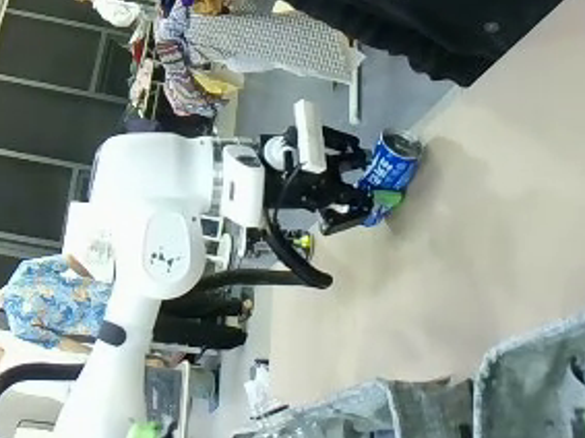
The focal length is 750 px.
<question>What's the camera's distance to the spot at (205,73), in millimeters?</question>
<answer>3144</answer>
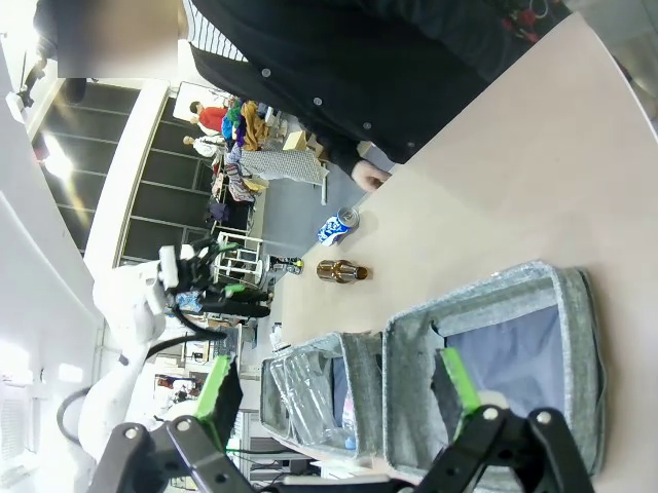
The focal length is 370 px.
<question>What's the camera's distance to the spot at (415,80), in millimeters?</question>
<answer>538</answer>
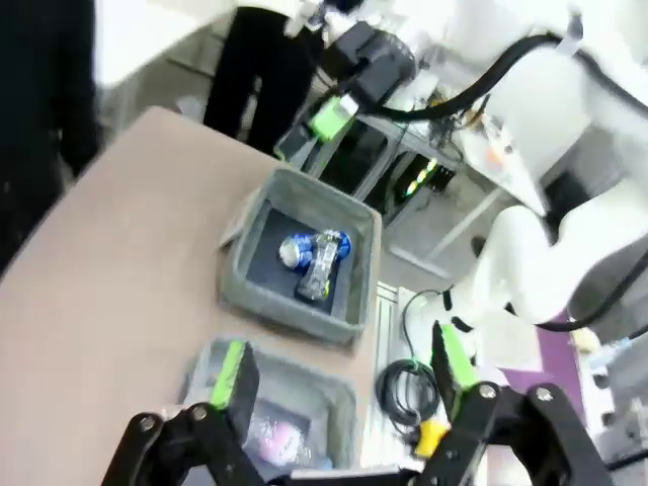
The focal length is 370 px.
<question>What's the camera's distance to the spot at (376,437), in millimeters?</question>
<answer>668</answer>
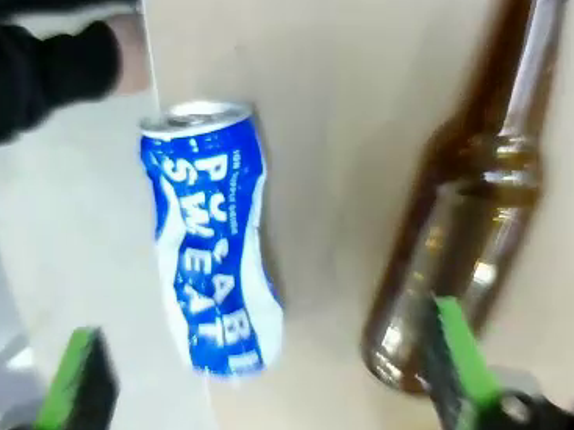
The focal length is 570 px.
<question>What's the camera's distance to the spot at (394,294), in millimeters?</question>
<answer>236</answer>
